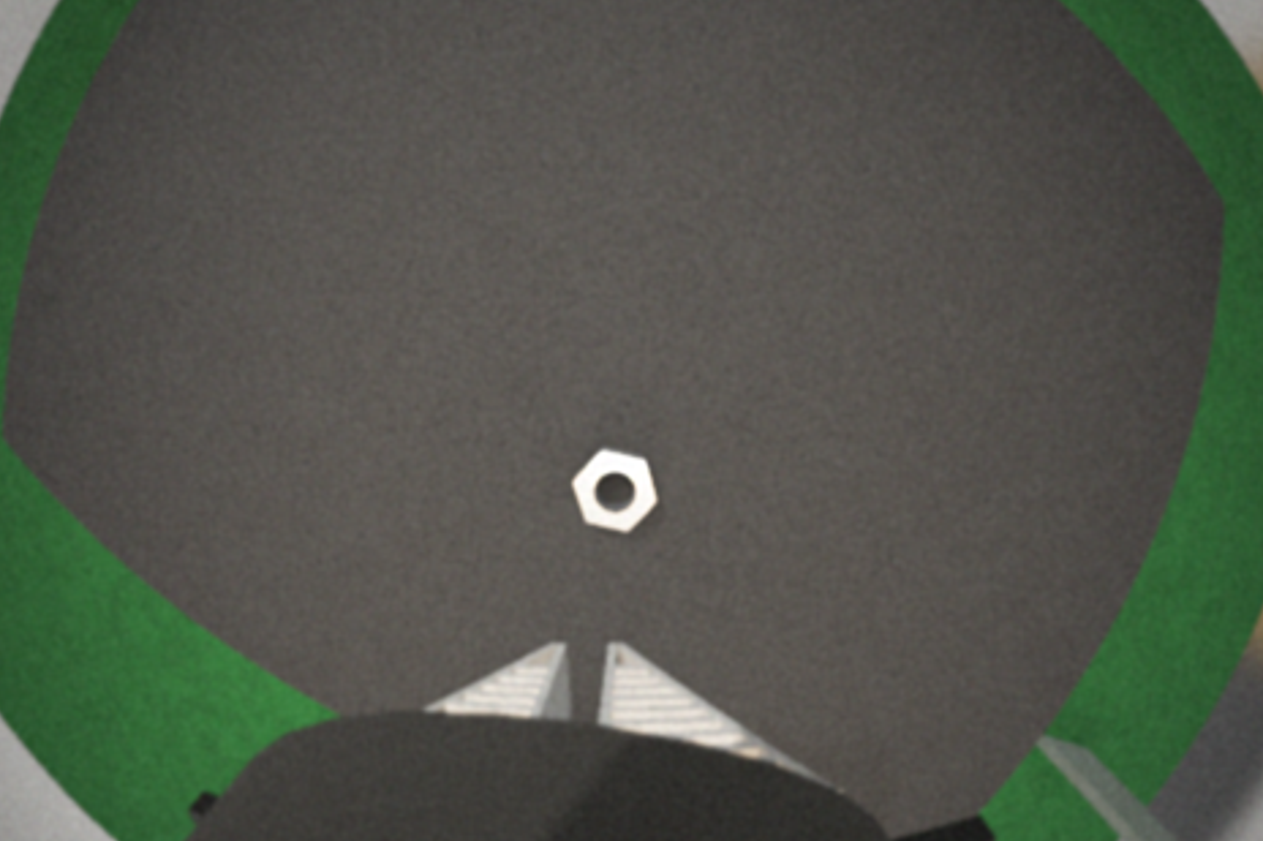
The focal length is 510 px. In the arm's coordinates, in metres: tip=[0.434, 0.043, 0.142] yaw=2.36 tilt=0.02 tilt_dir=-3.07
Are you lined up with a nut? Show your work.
Nut: pixel (613, 510)
Spot straight below the gripper: (611, 483)
Gap right in the picture ≈ 0.001 m
Gap up in the picture ≈ -0.013 m
Picture right, in the arm's axes = (cos(yaw), sin(yaw)) = (cos(2.36), sin(2.36)) = (-0.710, 0.704)
Picture up, in the arm's axes = (-sin(yaw), cos(yaw)) = (-0.704, -0.710)
Move = gap right * picture right + gap up * picture up = 0.001 * (-0.710, 0.704) + (-0.013) * (-0.704, -0.710) = (0.008, 0.010) m
New position = tip + move = (0.434, 0.043) + (0.008, 0.010) = (0.442, 0.053) m
Length of the move = sqrt(0.008^2 + 0.010^2) = 0.013 m
Lined up (within 0.02 m)? 0.013 < 0.02, so yes
